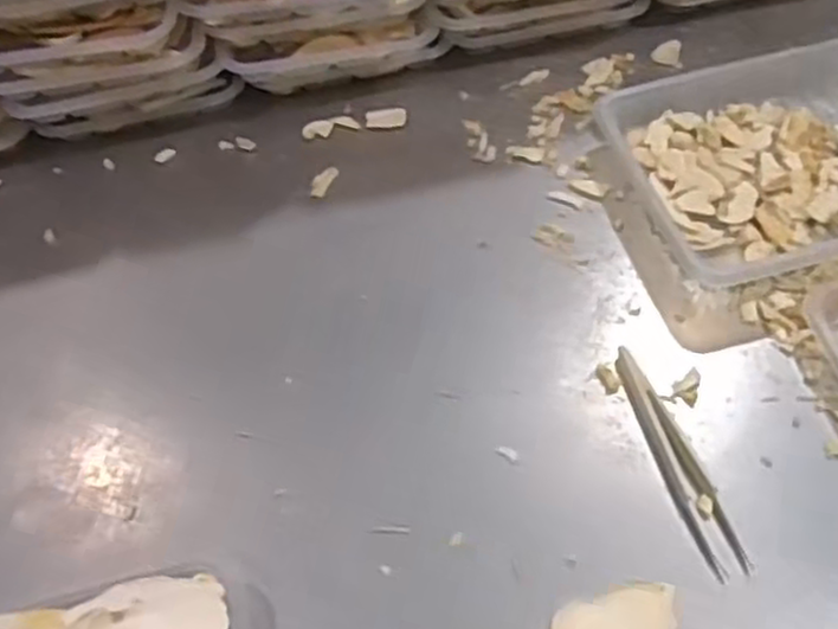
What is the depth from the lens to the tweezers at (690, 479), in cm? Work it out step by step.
Edges: (620, 347), (727, 578)
Actual span across the view ≈ 11.1 cm
Span in pixels = √((727 - 620)² + (578 - 347)²) = 255 px
Focal length ≈ 870 px
Depth = focal length × actual span / span in pixels = 870 × 11.1 / 255 = 37.9 cm
